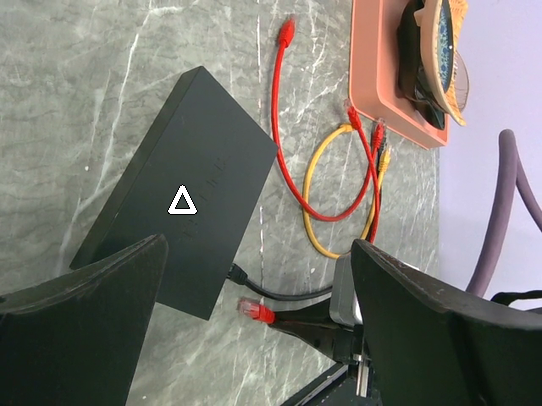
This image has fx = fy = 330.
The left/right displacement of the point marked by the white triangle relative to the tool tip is 5.4 centimetres to the left.
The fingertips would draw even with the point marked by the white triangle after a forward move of 6.4 centimetres.
